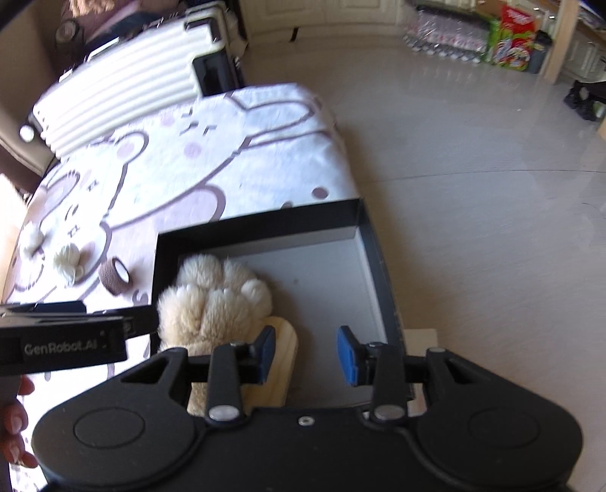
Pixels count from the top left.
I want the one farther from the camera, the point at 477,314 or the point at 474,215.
The point at 474,215

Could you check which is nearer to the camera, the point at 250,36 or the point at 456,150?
The point at 456,150

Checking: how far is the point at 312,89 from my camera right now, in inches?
30.2 inches

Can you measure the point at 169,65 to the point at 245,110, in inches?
7.5 inches

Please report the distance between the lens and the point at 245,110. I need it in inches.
17.2 inches

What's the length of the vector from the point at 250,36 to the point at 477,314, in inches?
54.1 inches

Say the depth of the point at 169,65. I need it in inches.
15.2 inches

